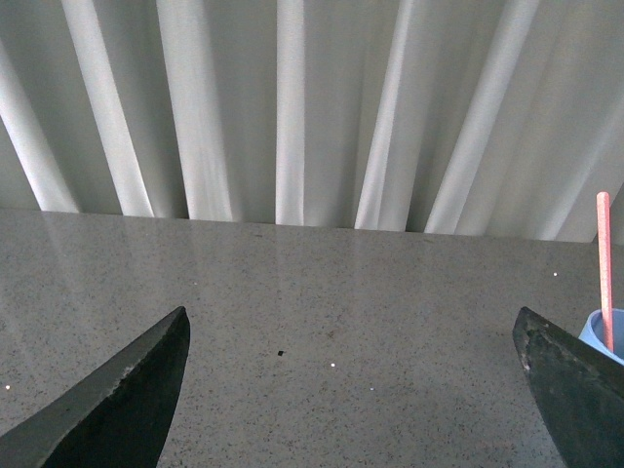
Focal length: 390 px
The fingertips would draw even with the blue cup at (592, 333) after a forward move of 17 cm.
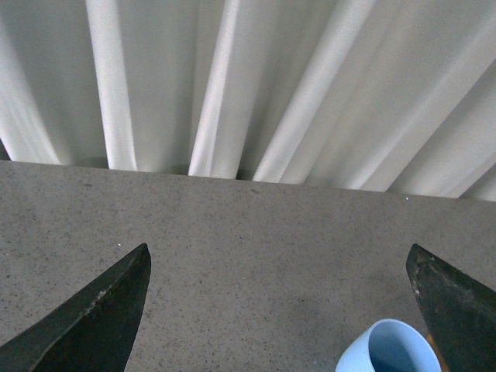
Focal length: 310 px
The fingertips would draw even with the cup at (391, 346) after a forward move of 13 cm.
